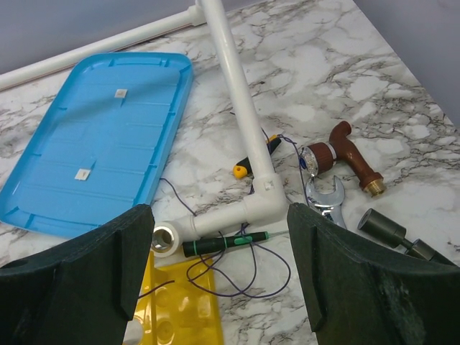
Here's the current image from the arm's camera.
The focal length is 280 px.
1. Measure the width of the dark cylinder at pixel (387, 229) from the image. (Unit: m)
~0.024 m
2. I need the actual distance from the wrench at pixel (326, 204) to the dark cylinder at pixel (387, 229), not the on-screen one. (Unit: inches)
~2.7 in
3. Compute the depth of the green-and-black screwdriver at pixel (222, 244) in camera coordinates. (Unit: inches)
~12.7 in
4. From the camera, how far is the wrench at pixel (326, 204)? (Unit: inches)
~13.2 in
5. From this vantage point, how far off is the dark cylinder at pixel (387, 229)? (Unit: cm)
~29.4 cm
